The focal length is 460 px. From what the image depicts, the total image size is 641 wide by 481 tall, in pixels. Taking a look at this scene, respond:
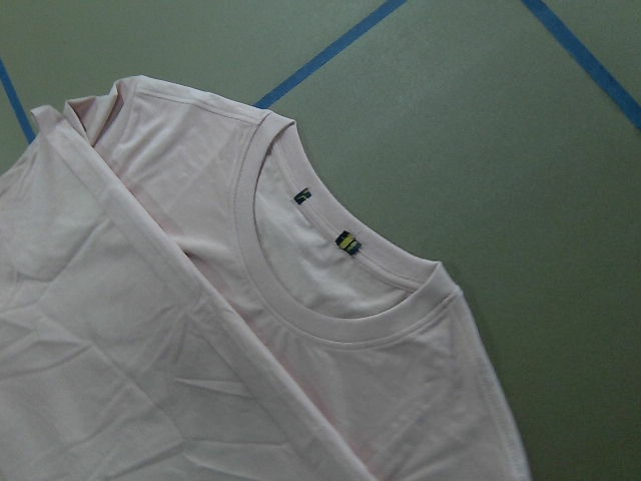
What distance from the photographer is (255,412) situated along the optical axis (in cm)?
32.9

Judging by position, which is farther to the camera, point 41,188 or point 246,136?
point 41,188

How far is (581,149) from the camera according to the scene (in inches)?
11.57

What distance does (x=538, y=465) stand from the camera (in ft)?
0.904

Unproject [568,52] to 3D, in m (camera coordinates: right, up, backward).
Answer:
(0.163, 0.123, -0.305)

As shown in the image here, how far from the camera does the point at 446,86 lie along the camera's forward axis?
325 mm

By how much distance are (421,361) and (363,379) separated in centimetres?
4.1

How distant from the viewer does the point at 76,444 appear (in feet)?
1.206

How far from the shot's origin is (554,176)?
296 millimetres

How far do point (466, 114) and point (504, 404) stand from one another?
0.190 meters

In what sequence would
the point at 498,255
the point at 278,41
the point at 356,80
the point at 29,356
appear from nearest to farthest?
1. the point at 498,255
2. the point at 356,80
3. the point at 278,41
4. the point at 29,356

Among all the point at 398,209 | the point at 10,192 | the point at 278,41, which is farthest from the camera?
the point at 10,192

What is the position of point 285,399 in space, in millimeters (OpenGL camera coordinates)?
(-25, -112, -324)

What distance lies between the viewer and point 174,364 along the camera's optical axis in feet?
1.159

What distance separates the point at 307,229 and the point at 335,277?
0.132 ft

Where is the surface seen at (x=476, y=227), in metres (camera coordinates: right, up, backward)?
(0.102, 0.007, -0.306)

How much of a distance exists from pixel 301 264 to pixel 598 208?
0.642 ft

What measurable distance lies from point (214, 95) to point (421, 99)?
16.5 cm

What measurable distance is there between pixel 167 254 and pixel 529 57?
300 mm

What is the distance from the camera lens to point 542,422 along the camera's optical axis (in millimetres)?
279

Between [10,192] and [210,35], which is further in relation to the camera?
[10,192]

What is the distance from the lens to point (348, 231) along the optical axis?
12.98 inches

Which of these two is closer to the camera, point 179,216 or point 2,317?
point 179,216
